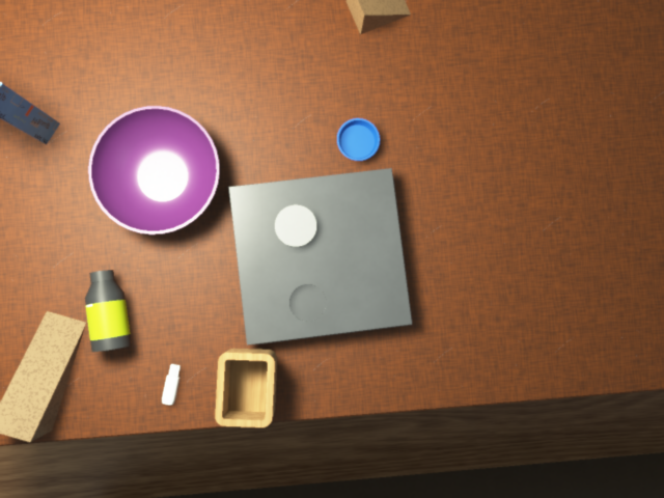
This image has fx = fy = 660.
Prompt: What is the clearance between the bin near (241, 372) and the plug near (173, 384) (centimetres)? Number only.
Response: 6

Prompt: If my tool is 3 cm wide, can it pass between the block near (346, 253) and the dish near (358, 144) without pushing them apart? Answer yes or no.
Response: no

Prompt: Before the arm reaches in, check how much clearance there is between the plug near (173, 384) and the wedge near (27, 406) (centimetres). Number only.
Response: 12

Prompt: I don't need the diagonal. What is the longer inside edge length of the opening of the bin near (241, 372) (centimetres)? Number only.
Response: 7

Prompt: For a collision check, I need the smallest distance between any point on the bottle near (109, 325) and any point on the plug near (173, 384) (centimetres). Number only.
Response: 6

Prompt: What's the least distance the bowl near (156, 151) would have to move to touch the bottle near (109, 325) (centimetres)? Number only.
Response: 6

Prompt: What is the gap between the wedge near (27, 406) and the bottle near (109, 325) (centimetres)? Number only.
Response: 2

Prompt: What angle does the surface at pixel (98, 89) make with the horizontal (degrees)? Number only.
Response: 0

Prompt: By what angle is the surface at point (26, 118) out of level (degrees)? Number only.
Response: 90

